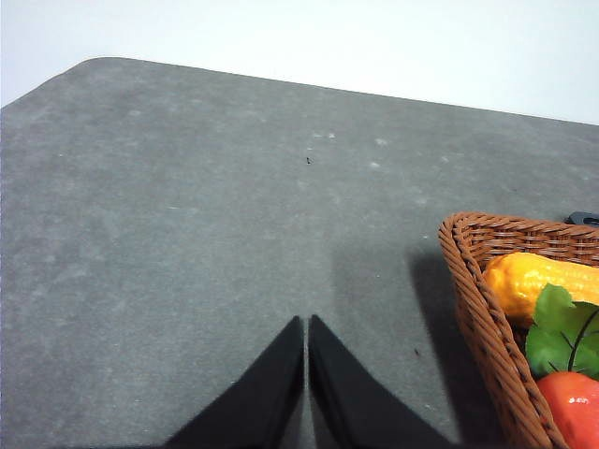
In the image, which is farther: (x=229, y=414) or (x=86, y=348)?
(x=86, y=348)

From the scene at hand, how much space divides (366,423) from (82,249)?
0.298m

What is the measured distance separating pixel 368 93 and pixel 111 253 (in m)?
0.546

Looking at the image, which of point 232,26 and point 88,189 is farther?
point 232,26

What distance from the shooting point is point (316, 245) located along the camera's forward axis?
1.172ft

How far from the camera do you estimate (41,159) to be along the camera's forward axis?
1.326 ft

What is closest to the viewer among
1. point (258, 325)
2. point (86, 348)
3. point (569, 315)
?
point (569, 315)

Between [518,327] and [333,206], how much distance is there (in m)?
0.198

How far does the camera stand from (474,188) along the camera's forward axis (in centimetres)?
48.7

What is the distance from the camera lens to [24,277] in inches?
11.10

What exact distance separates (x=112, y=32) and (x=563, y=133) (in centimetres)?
74.7

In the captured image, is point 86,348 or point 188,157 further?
point 188,157

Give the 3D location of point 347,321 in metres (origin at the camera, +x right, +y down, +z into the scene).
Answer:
(0.025, 0.067, 0.291)

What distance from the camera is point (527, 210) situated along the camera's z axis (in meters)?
0.460

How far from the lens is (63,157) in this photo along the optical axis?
41.3cm

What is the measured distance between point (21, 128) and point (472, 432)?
0.497m

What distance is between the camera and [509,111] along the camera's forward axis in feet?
2.478

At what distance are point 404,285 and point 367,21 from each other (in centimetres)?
49.6

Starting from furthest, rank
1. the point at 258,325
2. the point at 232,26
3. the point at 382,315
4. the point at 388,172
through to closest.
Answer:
the point at 232,26 → the point at 388,172 → the point at 382,315 → the point at 258,325

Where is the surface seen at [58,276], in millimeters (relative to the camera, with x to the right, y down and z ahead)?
(-170, 35, 287)

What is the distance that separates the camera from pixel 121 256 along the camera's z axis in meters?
0.312

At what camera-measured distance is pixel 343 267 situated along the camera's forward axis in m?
0.338

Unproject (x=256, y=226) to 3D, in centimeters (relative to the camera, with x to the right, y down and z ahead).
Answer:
(-4.7, 0.3, 36.7)
